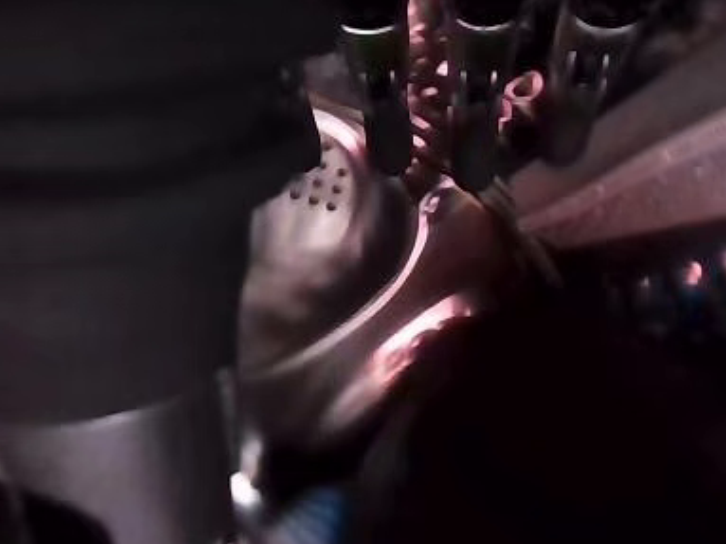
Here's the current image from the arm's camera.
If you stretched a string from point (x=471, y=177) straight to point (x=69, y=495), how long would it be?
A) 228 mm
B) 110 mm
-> B)
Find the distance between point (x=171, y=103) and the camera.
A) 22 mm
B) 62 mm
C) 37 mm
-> B)
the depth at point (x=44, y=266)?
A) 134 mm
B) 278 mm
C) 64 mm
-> C)
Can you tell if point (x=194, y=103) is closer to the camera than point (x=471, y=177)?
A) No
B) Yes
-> B)
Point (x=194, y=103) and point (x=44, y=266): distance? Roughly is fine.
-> 23 mm
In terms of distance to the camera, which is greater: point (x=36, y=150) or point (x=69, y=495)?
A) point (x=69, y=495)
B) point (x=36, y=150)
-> A)
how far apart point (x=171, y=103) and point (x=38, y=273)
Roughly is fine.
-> 23 mm
